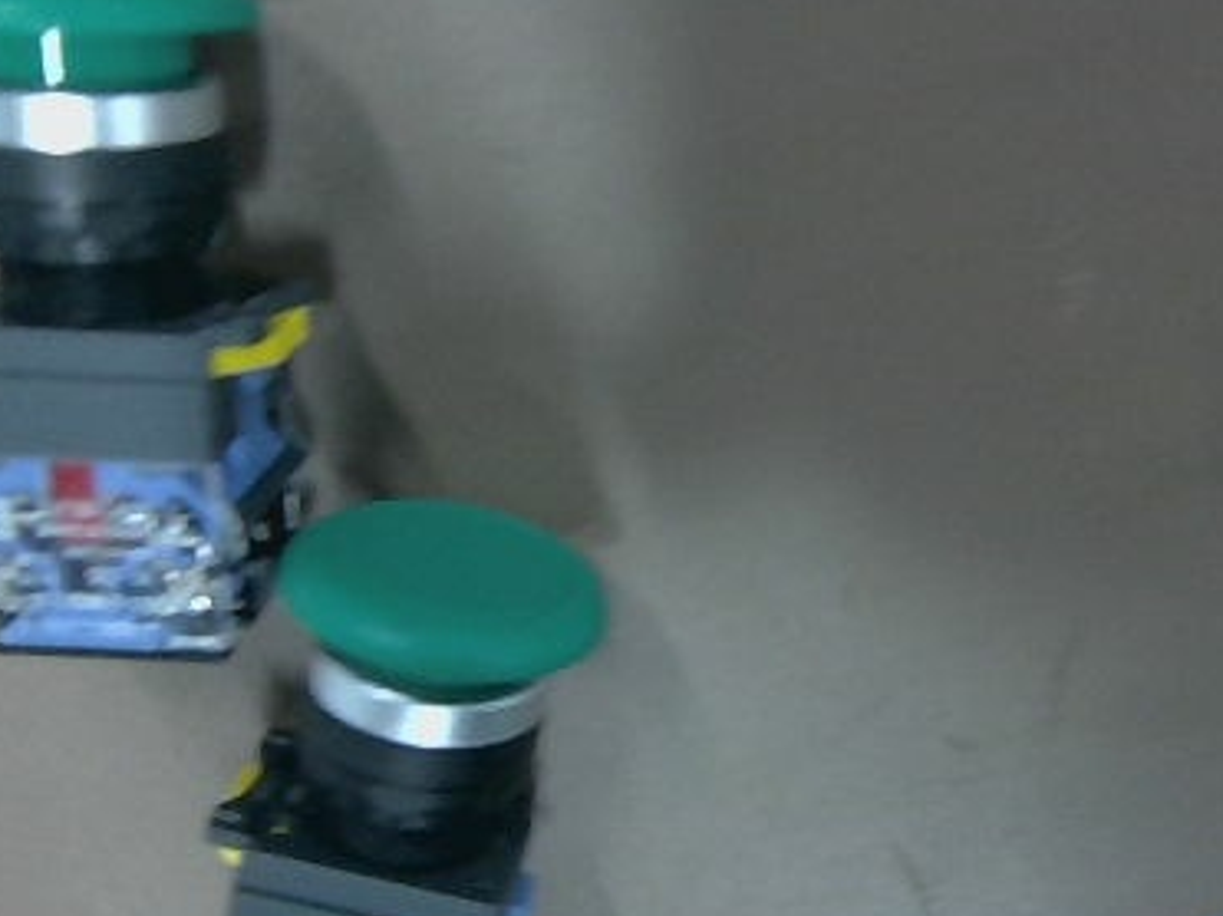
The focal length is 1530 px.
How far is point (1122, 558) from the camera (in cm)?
20.9
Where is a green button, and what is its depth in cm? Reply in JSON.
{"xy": [443, 601], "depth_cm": 17.8}
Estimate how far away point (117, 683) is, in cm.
21.0
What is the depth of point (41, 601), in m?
0.18
